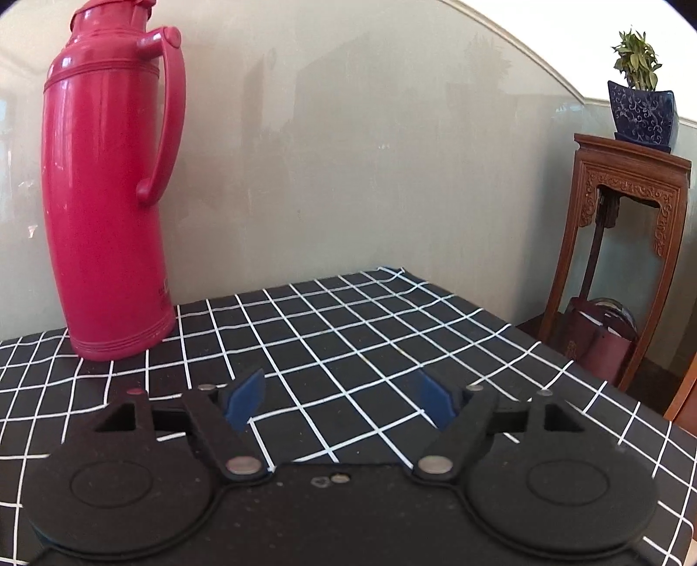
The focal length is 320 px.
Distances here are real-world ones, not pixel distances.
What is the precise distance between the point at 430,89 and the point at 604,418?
1.809 ft

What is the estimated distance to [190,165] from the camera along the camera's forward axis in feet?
1.146

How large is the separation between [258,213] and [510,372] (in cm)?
36.0

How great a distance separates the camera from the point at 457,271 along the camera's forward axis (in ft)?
2.168

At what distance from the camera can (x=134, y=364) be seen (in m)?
0.259

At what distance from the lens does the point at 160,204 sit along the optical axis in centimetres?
34.8

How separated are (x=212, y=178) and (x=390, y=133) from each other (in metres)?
0.285

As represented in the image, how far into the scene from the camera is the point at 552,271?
92.9 cm

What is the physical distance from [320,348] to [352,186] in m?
0.273

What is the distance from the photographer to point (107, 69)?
6.72 inches

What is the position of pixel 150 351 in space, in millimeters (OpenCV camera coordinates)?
(-192, 56, 282)

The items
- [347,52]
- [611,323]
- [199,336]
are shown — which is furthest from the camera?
[611,323]

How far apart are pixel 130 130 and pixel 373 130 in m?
0.355

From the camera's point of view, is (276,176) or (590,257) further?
(590,257)

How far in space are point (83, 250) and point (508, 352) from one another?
0.430m

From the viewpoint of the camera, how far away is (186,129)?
32.9 cm

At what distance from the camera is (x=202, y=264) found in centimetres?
40.2

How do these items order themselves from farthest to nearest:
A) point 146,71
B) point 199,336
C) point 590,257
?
point 590,257 > point 199,336 > point 146,71

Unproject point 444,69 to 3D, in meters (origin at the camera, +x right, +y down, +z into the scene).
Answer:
(0.190, -0.419, 0.470)

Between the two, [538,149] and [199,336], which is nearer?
[199,336]

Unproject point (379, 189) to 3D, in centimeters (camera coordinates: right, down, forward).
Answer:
(6.0, -17.0, 49.7)

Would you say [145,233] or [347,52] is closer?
[145,233]

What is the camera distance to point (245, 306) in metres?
0.387
